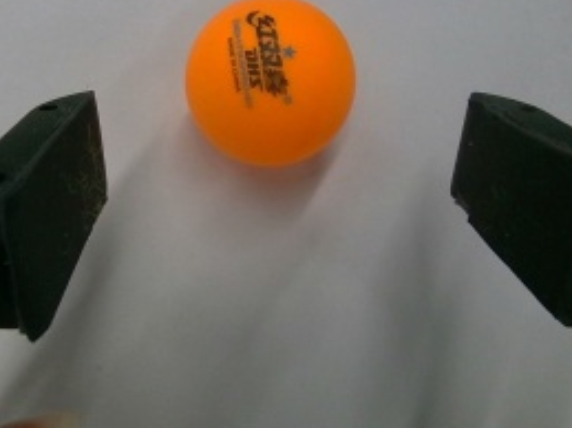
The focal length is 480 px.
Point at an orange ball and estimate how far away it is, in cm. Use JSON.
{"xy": [270, 82], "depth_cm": 9.6}
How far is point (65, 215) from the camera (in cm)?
8.7
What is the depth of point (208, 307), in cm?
11.3
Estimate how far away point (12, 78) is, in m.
0.127
